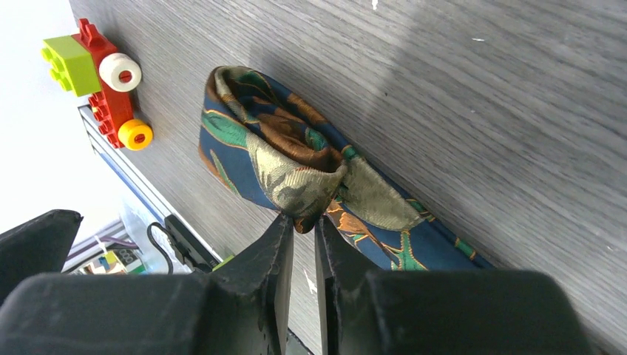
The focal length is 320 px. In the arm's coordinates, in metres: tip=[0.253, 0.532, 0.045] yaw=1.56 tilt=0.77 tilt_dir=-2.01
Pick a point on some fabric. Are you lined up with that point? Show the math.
Fabric: pixel (277, 154)
Where the gripper would land if lowered straight down: (338, 194)
Offset right in the picture: about 0.000 m
Offset up in the picture: about 0.039 m
Picture right, in the arm's axes = (cos(yaw), sin(yaw)) = (cos(1.56), sin(1.56)) = (0.011, 1.000)
Picture up, in the arm's axes = (-sin(yaw), cos(yaw)) = (-1.000, 0.011)
Move = offset right * picture right + offset up * picture up = 0.000 * (0.011, 1.000) + 0.039 * (-1.000, 0.011) = (-0.039, 0.000) m
Goal = tip + move = (0.253, 0.532) + (-0.039, 0.000) = (0.214, 0.532) m
Distance to move = sqrt((-0.039)^2 + 0.000^2) = 0.039 m
Lined up (within 0.02 m)? 0.039 >= 0.02, so no
